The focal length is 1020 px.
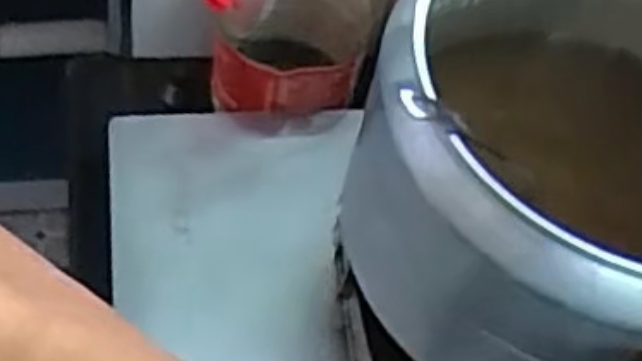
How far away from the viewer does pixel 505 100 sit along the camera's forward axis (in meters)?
0.667

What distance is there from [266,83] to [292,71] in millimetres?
24

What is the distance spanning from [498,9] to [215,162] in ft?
1.196

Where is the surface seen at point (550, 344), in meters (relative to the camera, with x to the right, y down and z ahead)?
(0.100, 0.073, 0.471)

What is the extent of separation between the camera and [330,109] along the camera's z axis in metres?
0.751

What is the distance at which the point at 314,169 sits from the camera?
91.5 centimetres

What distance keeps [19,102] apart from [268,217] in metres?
0.663

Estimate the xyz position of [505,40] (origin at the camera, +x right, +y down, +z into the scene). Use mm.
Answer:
(112, -86, 643)

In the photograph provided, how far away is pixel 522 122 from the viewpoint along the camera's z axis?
0.672 meters

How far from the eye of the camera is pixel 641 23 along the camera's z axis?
24.29 inches

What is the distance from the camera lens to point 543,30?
636mm

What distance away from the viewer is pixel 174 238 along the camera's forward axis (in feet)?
3.150

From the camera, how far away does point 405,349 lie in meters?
0.540

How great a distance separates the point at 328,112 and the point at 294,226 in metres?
0.209

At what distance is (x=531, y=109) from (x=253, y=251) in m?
0.368

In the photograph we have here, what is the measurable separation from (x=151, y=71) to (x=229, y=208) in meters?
0.146

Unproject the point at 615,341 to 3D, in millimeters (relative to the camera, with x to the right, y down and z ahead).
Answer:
(122, 67, 448)

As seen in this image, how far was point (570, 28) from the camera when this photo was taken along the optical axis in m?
0.631
